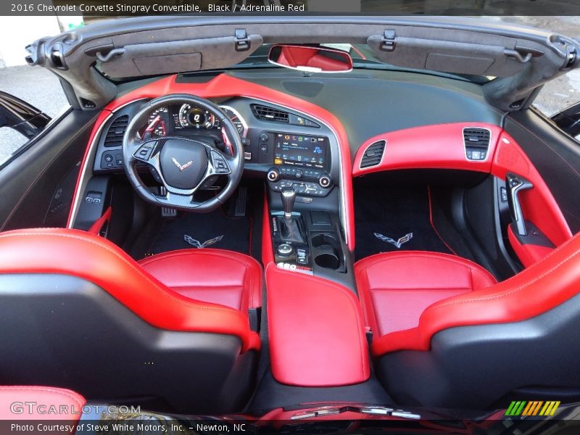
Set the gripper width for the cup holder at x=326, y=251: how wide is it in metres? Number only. 0.08
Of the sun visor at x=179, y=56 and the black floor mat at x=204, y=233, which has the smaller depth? sun visor
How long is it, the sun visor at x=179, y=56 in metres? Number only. 0.41
